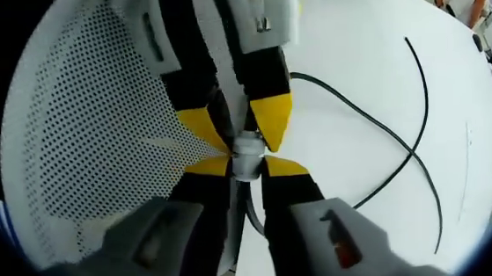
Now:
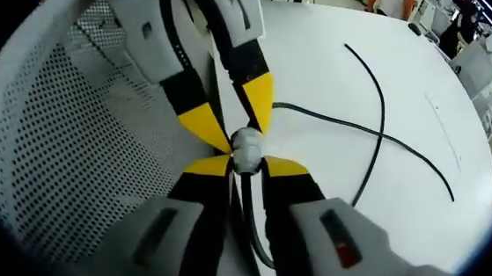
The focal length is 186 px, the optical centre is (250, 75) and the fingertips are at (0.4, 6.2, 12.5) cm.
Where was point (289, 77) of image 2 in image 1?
[339, 58]
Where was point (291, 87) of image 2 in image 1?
[338, 71]
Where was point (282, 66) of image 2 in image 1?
[334, 44]
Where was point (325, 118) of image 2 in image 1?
[364, 115]
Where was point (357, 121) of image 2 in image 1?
[396, 129]
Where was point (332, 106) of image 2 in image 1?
[375, 105]
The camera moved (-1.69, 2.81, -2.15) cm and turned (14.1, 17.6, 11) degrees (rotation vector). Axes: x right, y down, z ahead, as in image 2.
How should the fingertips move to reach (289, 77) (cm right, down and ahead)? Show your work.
In image 1: (339, 58)
Lens distortion: too large to triangulate
Depth by eye ≈ 33.9 cm
Right of the camera = (x - centre x) · depth / focal length = (289 - 250) · 33.9 / 186 = 7.1 cm
Down from the camera = (y - centre y) · depth / focal length = (77 - 75) · 33.9 / 186 = 0.4 cm
Offset = (right, down, depth) - fingertips = (7.1, 0.4, 33.9) - (0.4, 6.2, 12.5) = (6.7, -5.8, 21.4) cm
Would closing now pinch that exact spot? no
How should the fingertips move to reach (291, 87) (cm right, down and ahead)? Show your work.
In image 1: (338, 71)
Lens distortion: too large to triangulate
Depth by eye ≈ 32.4 cm
Right of the camera ≈ 7.3 cm
Down from the camera ≈ 2.1 cm
Offset = (right, down, depth) - fingertips = (7.3, 2.1, 32.4) - (0.4, 6.2, 12.5) = (6.9, -4.1, 19.9) cm
Would closing now pinch that exact spot? no
